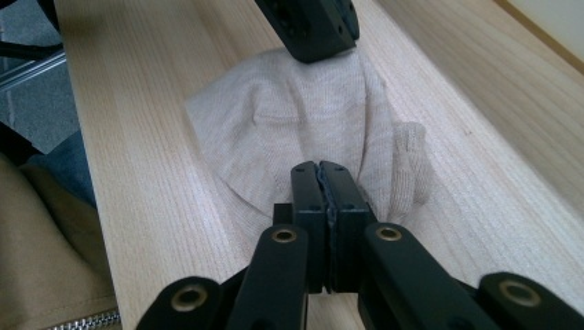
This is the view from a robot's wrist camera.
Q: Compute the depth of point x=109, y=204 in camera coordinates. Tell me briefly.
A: In camera coordinates, point x=109, y=204 has a depth of 0.138 metres.
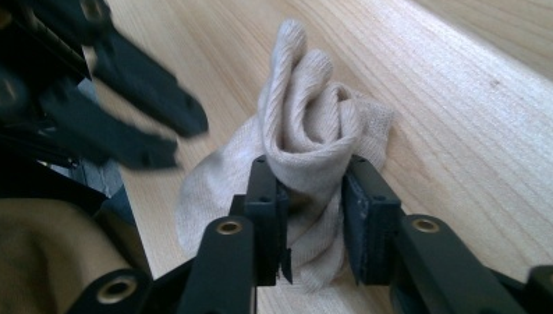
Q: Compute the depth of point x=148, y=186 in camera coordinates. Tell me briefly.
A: In camera coordinates, point x=148, y=186 has a depth of 0.163 metres.
